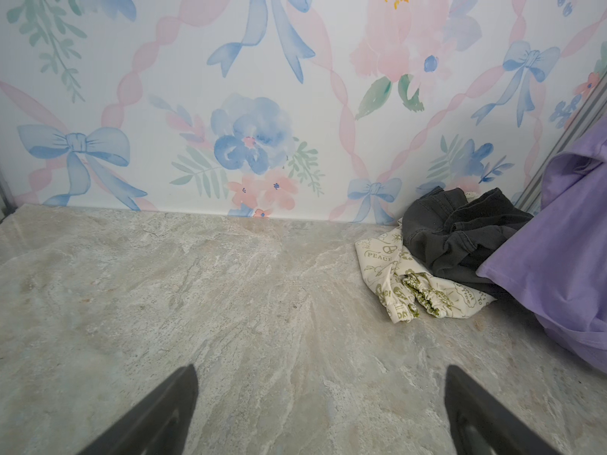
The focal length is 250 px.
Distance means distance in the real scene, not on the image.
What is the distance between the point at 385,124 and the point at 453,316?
0.376 metres

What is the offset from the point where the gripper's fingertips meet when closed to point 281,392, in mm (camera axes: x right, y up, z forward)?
(-29, -118, 188)

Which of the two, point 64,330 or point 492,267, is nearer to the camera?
point 64,330

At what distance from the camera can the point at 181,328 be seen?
1.053ft

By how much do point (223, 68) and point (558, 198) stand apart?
531 mm

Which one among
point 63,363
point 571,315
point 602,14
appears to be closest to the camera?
point 63,363

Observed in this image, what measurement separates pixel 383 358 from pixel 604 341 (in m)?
0.278

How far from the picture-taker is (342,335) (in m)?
0.353

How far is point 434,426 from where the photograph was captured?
0.914ft

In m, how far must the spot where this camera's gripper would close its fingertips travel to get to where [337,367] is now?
0.252

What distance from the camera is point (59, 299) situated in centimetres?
32.5

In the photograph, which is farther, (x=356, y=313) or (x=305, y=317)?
(x=356, y=313)

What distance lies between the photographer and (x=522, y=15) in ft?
1.565

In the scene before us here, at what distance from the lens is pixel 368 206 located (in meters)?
0.634

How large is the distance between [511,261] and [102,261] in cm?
60.3

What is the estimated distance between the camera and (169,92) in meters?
0.431

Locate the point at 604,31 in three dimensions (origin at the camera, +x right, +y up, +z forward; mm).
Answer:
(650, 395, 520)

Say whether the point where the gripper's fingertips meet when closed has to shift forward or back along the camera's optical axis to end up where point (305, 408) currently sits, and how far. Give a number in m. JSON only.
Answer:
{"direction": "forward", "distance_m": 0.180}

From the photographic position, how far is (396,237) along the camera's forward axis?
1.729 feet

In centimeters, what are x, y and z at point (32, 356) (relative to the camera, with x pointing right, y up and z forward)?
(-27.1, -12.1, 27.1)

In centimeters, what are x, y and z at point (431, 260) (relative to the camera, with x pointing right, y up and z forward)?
(23.4, -5.6, 44.8)

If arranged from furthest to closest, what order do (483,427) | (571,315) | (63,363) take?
(571,315) → (63,363) → (483,427)

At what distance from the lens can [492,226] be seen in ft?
1.472

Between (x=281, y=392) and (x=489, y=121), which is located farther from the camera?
(x=489, y=121)

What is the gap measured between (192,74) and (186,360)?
15.47 inches

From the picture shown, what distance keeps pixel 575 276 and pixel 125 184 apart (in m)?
0.717

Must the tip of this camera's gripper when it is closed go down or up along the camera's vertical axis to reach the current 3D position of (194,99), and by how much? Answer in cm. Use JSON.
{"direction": "up", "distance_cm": 25.1}
